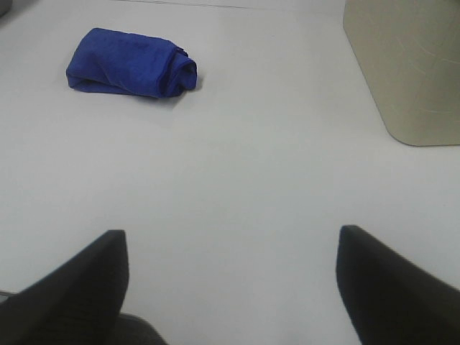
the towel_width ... 8.1 centimetres.
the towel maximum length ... 16.6 centimetres.
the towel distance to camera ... 46.3 centimetres.
